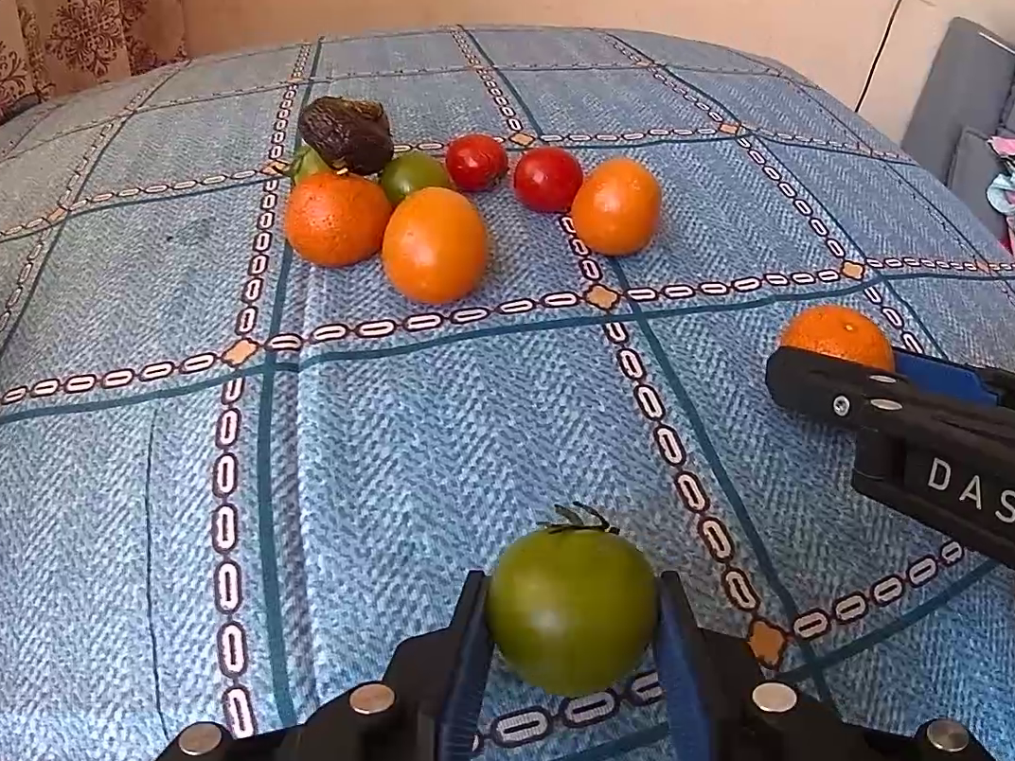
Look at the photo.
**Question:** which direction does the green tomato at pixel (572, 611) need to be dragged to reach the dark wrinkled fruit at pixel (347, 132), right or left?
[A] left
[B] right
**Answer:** A

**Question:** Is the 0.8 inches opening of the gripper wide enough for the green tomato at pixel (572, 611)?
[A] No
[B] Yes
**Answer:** A

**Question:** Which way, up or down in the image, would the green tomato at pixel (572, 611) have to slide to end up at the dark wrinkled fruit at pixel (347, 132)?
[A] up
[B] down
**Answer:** A

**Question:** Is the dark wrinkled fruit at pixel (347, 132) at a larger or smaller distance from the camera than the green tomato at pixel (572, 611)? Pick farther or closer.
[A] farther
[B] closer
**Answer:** A

